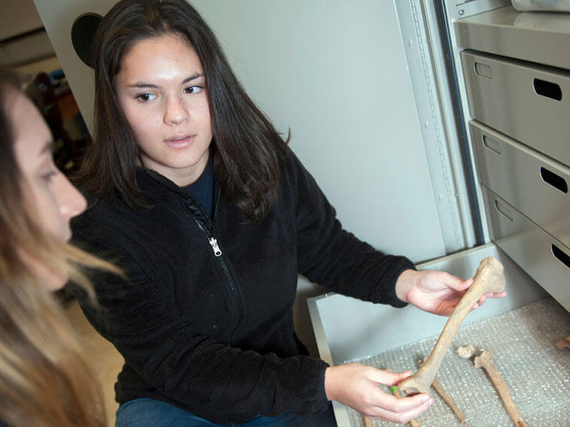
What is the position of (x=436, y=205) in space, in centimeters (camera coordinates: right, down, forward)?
(32, -2, 126)

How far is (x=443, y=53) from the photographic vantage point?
1125 millimetres

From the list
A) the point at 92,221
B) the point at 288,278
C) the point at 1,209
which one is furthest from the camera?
the point at 288,278

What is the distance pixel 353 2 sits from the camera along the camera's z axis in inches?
42.8

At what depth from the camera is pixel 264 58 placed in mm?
1130

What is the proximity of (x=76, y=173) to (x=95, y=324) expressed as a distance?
0.24 meters

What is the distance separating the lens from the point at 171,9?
89 centimetres

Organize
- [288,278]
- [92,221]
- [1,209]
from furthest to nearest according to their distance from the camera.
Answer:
1. [288,278]
2. [92,221]
3. [1,209]

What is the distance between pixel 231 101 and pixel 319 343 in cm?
46

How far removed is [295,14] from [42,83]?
199cm

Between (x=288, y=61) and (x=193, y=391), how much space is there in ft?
2.04

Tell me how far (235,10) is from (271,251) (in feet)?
1.48

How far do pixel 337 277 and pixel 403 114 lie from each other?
0.35m

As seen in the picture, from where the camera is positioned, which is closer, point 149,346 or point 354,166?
point 149,346

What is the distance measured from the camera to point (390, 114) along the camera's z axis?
1170mm

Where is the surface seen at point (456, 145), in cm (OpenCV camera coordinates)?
(35, -14, 120)

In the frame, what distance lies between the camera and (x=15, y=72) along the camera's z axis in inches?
22.7

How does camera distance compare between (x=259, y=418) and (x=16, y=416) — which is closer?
(x=16, y=416)

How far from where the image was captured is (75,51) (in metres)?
1.15

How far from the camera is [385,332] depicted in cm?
124

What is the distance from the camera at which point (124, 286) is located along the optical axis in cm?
90

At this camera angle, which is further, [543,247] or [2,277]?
[543,247]

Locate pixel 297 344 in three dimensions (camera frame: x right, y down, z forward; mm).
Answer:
(26, 264, 1192)
